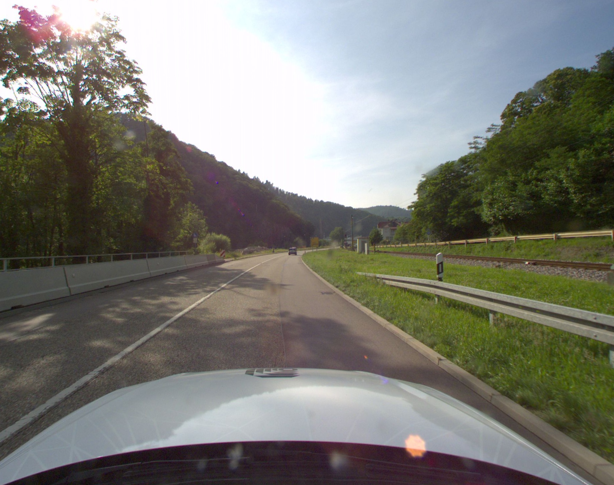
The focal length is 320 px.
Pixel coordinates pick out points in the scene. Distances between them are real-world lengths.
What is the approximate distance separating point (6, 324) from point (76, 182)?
1625 centimetres

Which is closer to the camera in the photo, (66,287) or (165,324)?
(165,324)

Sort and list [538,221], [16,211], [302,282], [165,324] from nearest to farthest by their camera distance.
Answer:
[165,324] → [302,282] → [16,211] → [538,221]

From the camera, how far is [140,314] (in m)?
7.12

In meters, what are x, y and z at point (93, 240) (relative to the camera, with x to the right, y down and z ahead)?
(-13.92, -0.10, 19.16)

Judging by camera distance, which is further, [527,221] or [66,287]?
[527,221]

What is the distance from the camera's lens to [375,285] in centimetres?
1110

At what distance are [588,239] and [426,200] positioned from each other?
3318cm

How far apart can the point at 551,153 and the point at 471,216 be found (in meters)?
16.1

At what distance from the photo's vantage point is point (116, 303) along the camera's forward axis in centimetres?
862

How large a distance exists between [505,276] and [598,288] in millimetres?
2859

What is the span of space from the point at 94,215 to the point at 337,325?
20.1 meters

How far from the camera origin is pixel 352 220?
2700 inches

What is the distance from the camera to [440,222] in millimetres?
52373

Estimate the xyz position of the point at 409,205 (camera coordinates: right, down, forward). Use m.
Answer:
(15.95, -5.75, 53.96)

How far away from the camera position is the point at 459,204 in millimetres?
47400

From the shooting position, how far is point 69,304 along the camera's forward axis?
822 cm

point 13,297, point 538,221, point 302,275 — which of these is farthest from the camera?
point 538,221

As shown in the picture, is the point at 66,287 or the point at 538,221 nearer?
the point at 66,287

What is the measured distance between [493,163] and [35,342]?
126 ft

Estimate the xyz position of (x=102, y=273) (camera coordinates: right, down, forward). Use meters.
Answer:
(-7.56, 1.12, 10.89)

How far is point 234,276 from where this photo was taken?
1714cm

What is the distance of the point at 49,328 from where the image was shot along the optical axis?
5.71m
